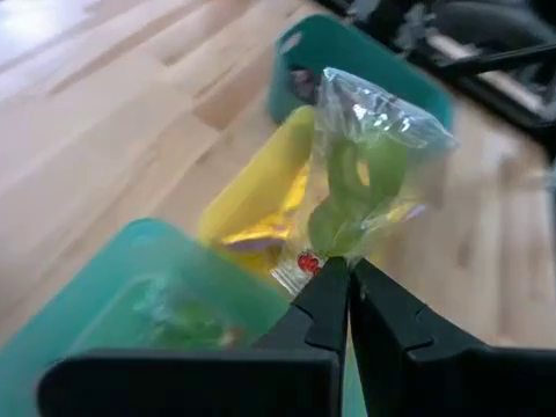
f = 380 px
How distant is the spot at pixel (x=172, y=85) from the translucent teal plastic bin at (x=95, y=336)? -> 10.6 inches
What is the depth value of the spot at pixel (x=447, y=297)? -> 14.8 inches
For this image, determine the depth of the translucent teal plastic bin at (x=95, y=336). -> 9.9 inches
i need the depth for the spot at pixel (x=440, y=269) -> 15.5 inches
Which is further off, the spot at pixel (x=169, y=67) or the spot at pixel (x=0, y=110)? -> The spot at pixel (x=169, y=67)
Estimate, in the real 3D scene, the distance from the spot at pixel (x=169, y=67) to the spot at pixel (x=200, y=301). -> 10.9 inches
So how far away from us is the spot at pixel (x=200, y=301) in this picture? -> 10.9 inches
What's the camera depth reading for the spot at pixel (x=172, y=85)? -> 16.4 inches
